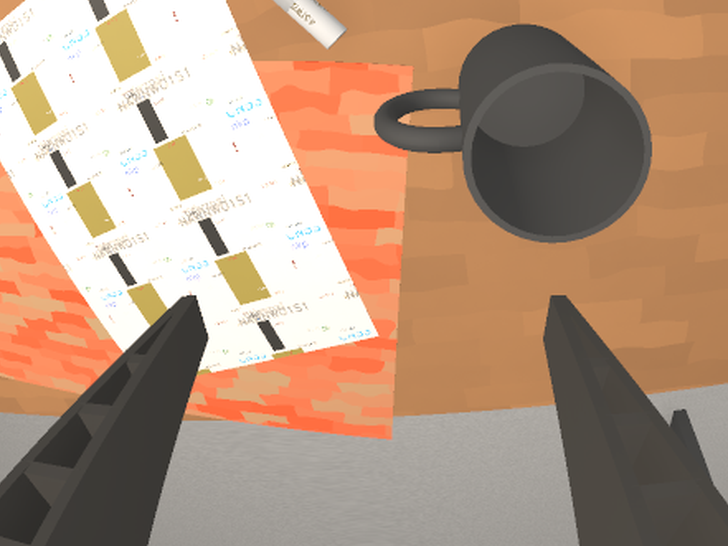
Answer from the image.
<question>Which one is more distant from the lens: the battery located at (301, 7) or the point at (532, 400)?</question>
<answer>The point at (532, 400).</answer>
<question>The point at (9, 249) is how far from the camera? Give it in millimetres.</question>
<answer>375 mm.</answer>
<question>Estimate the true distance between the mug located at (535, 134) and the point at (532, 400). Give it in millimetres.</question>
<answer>205 mm.</answer>
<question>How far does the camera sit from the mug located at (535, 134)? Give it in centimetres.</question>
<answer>27.3 cm.</answer>
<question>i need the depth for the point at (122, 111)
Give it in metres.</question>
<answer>0.301 m.</answer>
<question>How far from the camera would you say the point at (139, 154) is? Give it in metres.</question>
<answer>0.316 m.</answer>
